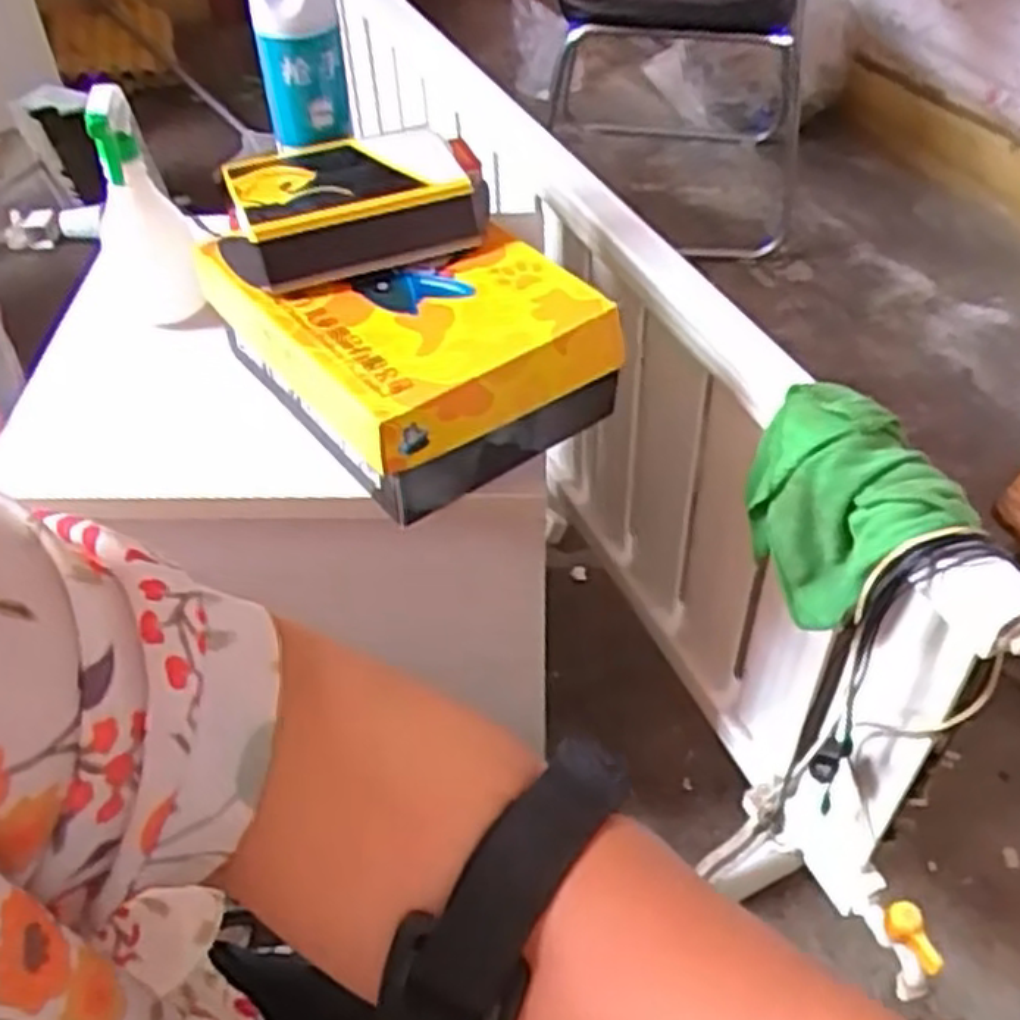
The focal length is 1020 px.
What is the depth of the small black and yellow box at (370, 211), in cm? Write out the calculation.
Endpoints: (217, 245), (489, 194)
Actual size ~ 20.6 cm
Size in pixels = sqrt((489 - 217)**2 + (245 - 194)**2) = 277 px
Depth = focal length * actual size / size in pixels = 1020 * 20.6 / 277 = 75.9 cm
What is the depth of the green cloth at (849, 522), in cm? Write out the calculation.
Endpoints: (791, 387), (902, 553)
Actual size ~ 14.5 cm
Size in pixels = sqrt((902 - 791)**2 + (553 - 387)**2) = 200 px
Depth = focal length * actual size / size in pixels = 1020 * 14.5 / 200 = 74.0 cm
